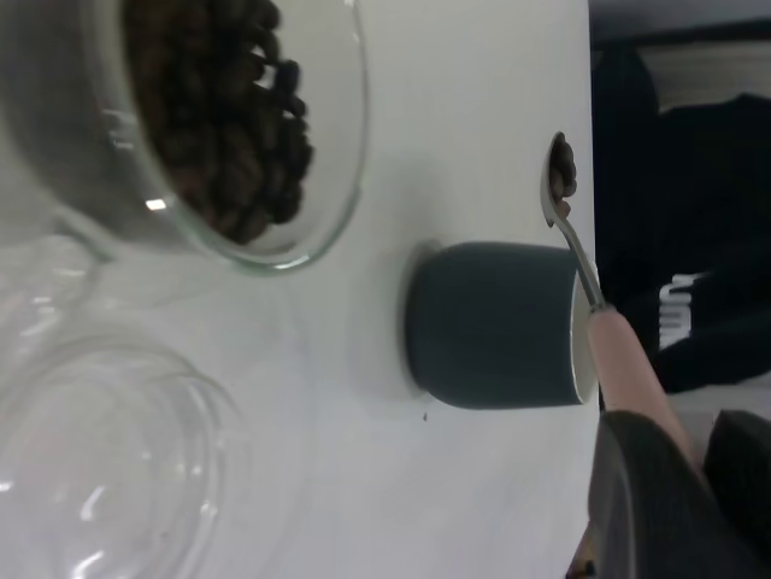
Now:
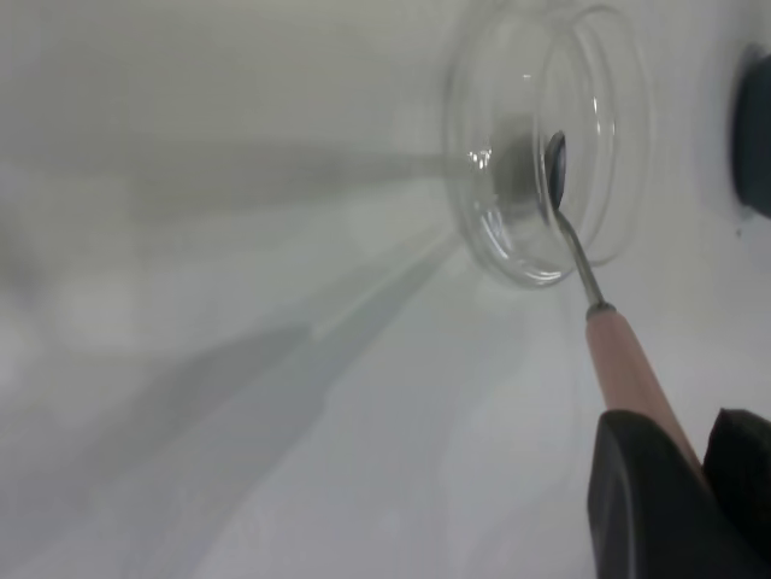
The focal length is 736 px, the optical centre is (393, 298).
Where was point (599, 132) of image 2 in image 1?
[212, 428]
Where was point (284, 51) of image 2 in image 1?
out of view
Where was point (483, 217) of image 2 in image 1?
out of view
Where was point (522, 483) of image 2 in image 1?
out of view
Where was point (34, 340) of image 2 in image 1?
out of view
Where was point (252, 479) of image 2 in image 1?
out of view
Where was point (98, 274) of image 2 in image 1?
out of view
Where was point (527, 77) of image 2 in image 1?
[87, 431]
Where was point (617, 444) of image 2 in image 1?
on the gripper
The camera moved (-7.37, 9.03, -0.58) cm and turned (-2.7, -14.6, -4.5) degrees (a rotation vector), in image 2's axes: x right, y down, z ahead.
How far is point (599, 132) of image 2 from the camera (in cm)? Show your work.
Match in image 1: (212, 428)
Lens distortion: small
Without the rotation = (212, 428) rotated by (2.7, 14.6, 4.5) degrees = (396, 382)
Disparity in y = 382 - 132 = 250 px
Pixels from centre = 382 - 298 = 84 px
Depth = (focal length · move down - pixels from centre · move ahead) / disparity = (736 · 9.03 - 84 · (-0.58)) / 250 = (6646.08 - (-48.72)) / 250 = 6694.8 / 250 = 26.8 cm
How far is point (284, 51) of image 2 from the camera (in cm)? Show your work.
Match in image 1: out of view, so can't triangulate
Depth by eye ≈ 15.7 cm
